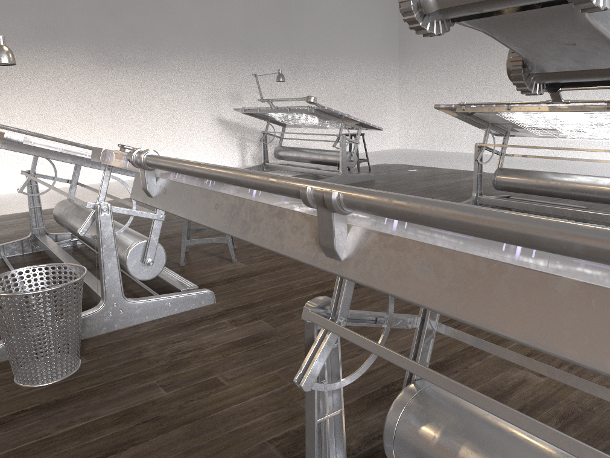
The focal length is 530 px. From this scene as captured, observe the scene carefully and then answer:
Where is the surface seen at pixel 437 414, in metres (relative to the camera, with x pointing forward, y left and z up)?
(1.09, -0.27, -0.37)

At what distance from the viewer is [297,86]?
8.77 meters

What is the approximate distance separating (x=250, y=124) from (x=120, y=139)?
206 cm

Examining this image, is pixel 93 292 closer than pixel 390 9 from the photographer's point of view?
Yes

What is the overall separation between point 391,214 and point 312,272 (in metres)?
2.79

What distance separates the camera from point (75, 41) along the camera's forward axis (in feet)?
21.9

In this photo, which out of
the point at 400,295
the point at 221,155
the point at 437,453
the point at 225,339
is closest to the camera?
the point at 400,295

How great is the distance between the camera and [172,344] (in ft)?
7.43

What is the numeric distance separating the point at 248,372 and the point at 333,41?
316 inches

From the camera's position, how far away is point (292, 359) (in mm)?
2092

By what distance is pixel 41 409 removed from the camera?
182 cm

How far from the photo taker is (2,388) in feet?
6.42

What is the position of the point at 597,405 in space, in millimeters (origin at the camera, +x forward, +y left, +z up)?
(1721, -923, -557)

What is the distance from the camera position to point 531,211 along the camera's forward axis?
4.47 metres

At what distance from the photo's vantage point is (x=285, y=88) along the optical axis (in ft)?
28.3

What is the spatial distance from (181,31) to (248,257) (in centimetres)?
516

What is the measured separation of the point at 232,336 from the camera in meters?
2.31

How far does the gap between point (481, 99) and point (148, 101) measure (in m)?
5.29

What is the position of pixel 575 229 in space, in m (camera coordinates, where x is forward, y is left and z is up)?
(0.24, -0.12, 0.00)

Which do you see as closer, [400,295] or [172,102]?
[400,295]

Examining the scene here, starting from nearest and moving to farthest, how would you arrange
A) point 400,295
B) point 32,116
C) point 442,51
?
point 400,295 → point 32,116 → point 442,51

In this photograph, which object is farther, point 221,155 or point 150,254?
point 221,155

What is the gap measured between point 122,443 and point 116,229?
1397 millimetres
